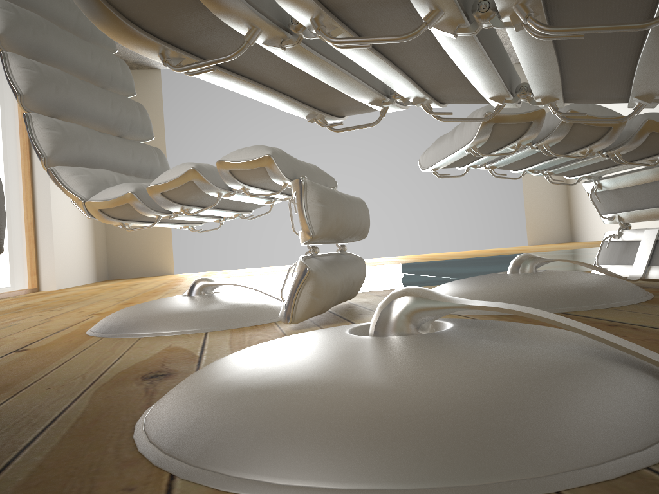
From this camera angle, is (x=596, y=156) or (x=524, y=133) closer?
(x=524, y=133)

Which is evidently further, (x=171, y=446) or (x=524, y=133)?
(x=524, y=133)

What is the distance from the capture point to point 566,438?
0.38m

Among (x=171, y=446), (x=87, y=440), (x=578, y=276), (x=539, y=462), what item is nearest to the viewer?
(x=539, y=462)

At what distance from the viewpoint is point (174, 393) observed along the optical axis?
1.84 feet

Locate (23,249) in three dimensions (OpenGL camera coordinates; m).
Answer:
(-2.29, -0.15, -4.27)

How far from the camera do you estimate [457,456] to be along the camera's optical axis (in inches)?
14.3

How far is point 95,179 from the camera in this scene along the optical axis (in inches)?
51.3

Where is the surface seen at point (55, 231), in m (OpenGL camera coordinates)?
(-2.21, -0.02, -4.59)

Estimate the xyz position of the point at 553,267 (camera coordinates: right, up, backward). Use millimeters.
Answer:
(980, -166, -2493)

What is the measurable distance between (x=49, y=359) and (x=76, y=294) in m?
2.64

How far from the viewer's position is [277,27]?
49 cm

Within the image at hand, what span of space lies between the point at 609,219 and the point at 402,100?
107cm

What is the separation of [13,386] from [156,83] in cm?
651

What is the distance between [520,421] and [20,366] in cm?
87

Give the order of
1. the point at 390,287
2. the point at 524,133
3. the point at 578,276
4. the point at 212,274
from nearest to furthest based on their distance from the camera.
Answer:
1. the point at 524,133
2. the point at 578,276
3. the point at 390,287
4. the point at 212,274

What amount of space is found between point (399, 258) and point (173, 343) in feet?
17.3

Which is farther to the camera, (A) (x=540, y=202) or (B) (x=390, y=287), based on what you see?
(A) (x=540, y=202)

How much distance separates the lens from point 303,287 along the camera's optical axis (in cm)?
113

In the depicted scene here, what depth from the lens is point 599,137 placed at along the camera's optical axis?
1165 millimetres

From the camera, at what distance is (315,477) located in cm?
37

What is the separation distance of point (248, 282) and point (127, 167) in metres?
1.80

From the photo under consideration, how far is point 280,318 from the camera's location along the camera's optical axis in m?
1.16
